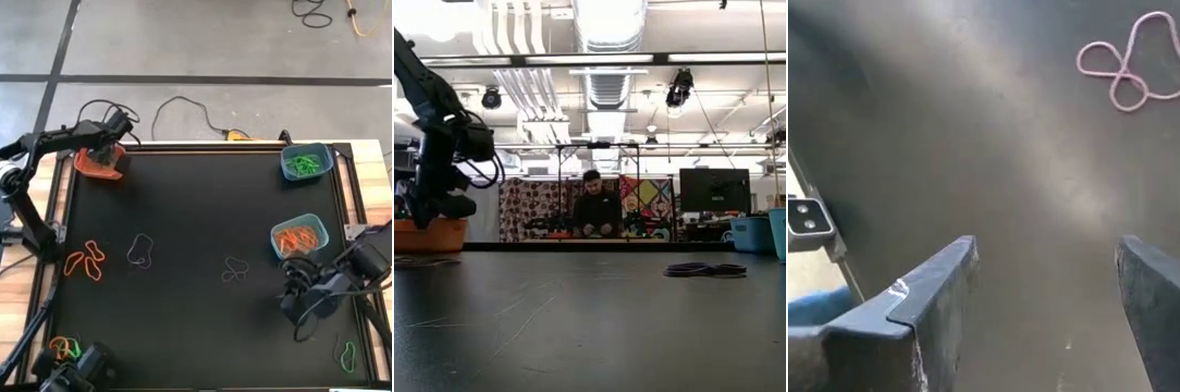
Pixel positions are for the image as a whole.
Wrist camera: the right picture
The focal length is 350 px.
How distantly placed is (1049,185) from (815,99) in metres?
0.293

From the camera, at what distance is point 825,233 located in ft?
1.185

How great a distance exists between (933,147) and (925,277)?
0.893ft

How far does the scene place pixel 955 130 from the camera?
0.331 m

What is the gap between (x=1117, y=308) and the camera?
0.254m

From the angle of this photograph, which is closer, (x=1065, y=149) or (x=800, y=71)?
(x=1065, y=149)

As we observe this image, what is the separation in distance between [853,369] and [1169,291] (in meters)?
0.063

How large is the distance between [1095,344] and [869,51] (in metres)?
0.360

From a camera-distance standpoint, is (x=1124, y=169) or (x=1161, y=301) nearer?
(x=1161, y=301)

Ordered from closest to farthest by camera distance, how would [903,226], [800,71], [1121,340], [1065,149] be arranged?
1. [1121,340]
2. [1065,149]
3. [903,226]
4. [800,71]

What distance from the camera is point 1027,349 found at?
282 millimetres

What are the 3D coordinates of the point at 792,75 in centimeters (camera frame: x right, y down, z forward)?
(-22.4, -14.2, 44.0)

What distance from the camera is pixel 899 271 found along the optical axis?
0.345 m

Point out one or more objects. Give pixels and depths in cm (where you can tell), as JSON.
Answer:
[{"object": "bare bench", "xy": [999, 142], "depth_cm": 31.0}, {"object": "twisted band", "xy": [1136, 63]}]

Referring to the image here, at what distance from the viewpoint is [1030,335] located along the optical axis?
282 millimetres

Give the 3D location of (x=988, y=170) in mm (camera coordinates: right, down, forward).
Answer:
(5, -22, 312)

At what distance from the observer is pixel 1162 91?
0.252 meters

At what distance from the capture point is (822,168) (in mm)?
403
